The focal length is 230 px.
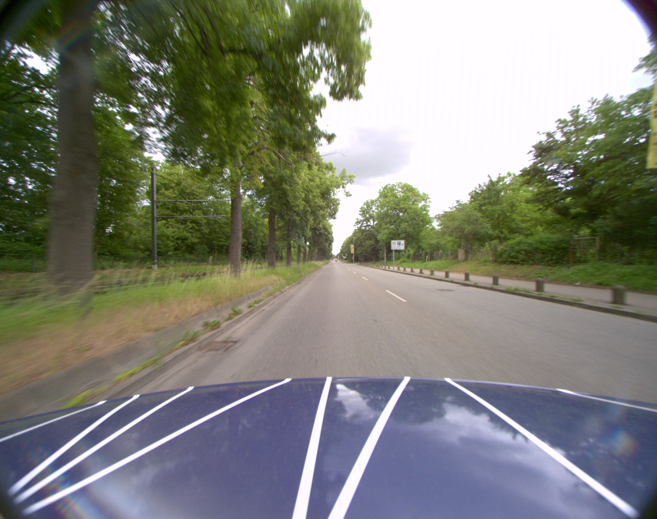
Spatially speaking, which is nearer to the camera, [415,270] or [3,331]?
[3,331]

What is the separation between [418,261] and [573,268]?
23.3 m

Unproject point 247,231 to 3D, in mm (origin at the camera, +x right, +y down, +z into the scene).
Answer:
(-17598, -6516, 49468)

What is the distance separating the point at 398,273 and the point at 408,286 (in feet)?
42.7

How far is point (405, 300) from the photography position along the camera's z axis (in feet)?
28.8

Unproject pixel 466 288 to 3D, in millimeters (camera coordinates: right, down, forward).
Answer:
(7729, 1468, 13081)

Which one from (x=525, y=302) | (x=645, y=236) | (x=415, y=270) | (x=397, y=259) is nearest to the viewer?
(x=525, y=302)

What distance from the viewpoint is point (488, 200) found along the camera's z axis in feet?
80.0

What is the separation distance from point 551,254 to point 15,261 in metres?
32.3

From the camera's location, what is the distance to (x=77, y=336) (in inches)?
140

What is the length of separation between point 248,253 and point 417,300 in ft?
159

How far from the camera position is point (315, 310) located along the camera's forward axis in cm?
762

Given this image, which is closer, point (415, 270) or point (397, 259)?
point (415, 270)

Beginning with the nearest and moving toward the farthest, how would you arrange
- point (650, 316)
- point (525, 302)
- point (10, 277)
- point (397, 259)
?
point (650, 316) < point (525, 302) < point (10, 277) < point (397, 259)

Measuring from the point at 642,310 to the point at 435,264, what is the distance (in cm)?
2101

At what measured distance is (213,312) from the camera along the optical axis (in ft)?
19.1

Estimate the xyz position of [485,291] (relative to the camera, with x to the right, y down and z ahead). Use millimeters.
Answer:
(7705, 1433, 11413)

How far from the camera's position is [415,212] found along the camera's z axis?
4559cm

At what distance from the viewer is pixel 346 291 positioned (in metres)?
11.8

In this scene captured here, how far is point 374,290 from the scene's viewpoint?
11731 millimetres

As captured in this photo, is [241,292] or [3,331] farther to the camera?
[241,292]

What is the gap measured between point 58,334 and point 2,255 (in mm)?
18323

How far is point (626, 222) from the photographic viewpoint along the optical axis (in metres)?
10.7
